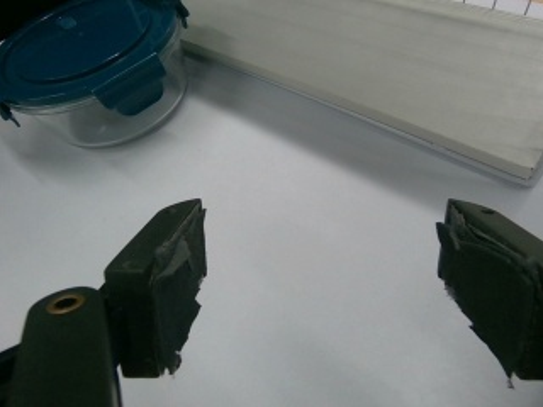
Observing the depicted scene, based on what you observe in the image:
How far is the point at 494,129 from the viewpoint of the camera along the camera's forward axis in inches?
8.95

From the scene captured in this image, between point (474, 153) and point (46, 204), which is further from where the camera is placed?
point (46, 204)

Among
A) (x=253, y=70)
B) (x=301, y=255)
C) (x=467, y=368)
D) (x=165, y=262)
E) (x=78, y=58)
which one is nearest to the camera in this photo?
(x=165, y=262)

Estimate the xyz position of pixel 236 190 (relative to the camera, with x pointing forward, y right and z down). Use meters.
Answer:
(0.260, -0.024, -0.009)

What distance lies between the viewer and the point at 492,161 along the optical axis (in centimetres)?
22.0

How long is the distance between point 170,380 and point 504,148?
0.770ft

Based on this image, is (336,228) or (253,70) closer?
(336,228)

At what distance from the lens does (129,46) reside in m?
0.261

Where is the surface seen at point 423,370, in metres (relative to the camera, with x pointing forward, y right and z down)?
(0.174, 0.074, 0.081)

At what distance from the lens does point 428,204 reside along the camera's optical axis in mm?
224

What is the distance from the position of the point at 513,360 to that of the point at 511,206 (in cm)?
17.3

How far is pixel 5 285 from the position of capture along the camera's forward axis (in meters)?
0.251

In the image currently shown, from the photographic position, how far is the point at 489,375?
0.167 m

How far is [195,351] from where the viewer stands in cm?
20.2

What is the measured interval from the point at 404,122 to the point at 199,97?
17.8 cm

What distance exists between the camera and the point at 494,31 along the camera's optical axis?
0.921 feet

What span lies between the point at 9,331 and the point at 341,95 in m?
0.268

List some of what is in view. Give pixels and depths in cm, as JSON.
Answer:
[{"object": "container", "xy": [94, 68], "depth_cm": 25.5}]
